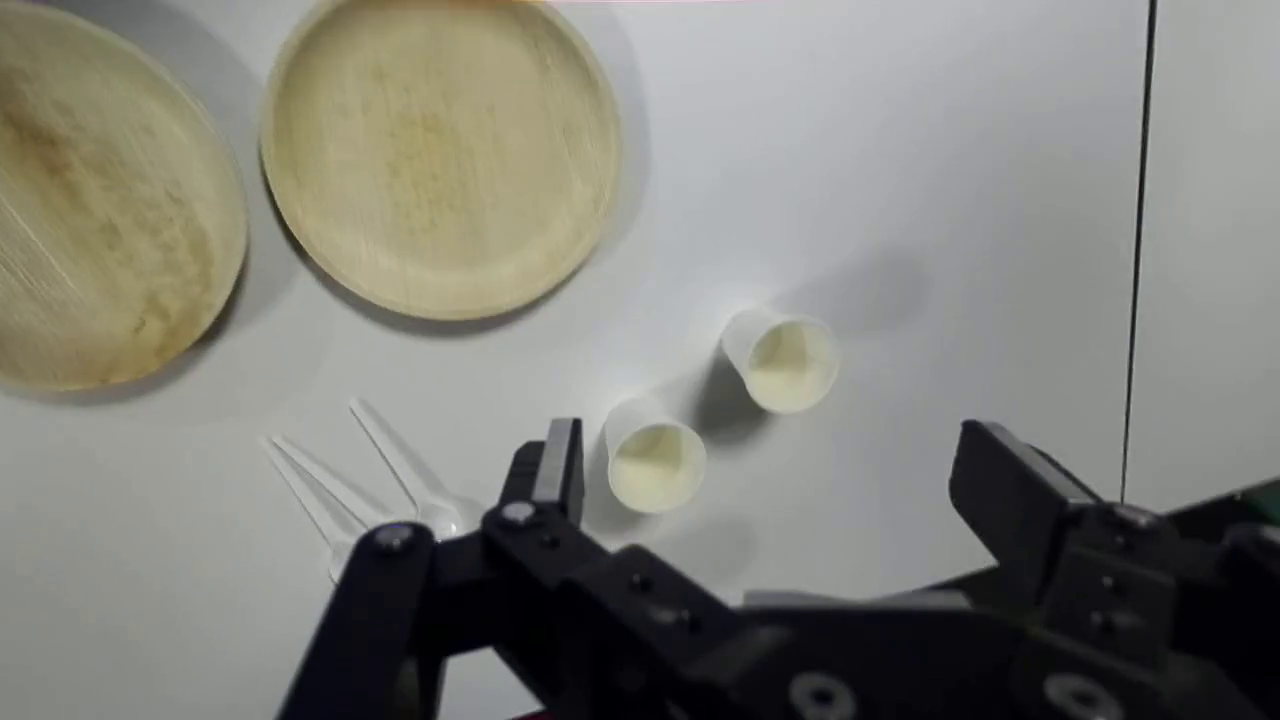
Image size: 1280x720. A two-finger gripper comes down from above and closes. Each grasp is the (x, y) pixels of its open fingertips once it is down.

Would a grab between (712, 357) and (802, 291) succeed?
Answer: No

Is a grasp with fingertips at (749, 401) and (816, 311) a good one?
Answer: Yes

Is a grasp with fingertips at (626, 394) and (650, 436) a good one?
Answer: Yes

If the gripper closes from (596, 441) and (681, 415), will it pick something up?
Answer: No

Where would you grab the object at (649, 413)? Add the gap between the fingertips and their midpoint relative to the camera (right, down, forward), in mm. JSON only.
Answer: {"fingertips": [[633, 395], [640, 438]], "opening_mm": 37, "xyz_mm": [6, 46, 542]}

